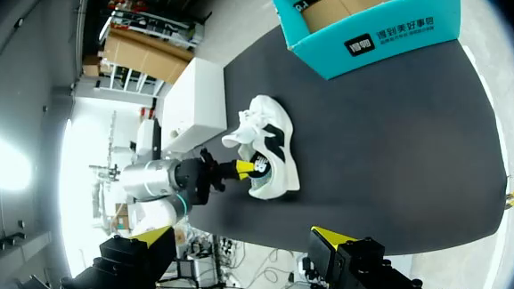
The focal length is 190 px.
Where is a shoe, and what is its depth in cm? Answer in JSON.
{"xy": [263, 135], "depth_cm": 43.0}
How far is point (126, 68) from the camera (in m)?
3.529
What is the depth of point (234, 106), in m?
0.671
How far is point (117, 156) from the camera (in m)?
3.574
